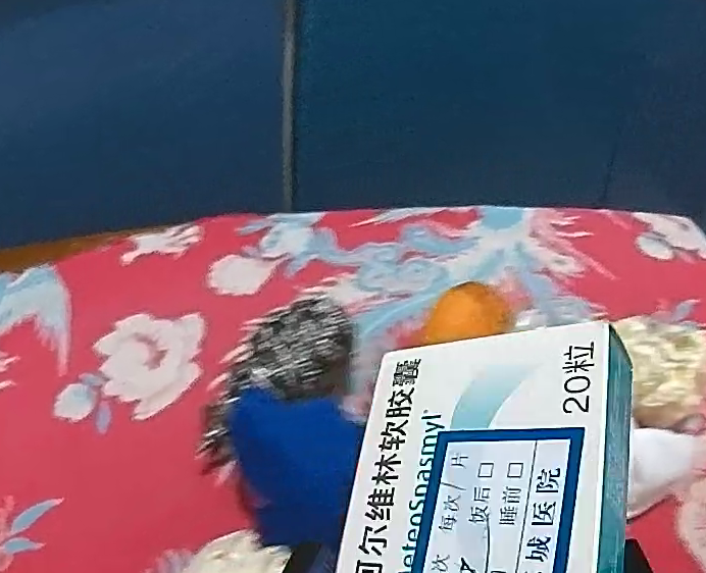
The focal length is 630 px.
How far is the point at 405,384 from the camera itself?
0.122 meters

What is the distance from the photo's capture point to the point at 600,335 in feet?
0.339

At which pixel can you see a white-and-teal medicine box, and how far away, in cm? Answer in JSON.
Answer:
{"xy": [487, 569], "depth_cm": 9.1}

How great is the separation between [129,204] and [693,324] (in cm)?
47.7

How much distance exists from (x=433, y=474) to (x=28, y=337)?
11.30 inches

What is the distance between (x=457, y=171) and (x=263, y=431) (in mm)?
560

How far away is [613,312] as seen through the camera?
0.328 m

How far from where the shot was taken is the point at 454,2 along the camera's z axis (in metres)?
0.581

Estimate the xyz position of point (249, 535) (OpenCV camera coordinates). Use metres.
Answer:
(-0.036, 0.079, 0.191)

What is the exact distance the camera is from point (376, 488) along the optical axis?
0.367 ft

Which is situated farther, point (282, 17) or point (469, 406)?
point (282, 17)

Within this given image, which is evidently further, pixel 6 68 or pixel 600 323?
pixel 6 68

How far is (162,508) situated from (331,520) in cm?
8.0

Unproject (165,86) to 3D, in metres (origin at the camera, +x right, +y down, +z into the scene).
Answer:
(-0.166, -0.176, 0.514)

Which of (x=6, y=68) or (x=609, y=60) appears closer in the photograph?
(x=6, y=68)

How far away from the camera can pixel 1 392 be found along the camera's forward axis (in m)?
0.285

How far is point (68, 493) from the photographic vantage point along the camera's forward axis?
9.35 inches

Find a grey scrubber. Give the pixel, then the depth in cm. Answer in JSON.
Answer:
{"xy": [298, 347], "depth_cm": 25.3}

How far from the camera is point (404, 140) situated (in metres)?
0.658
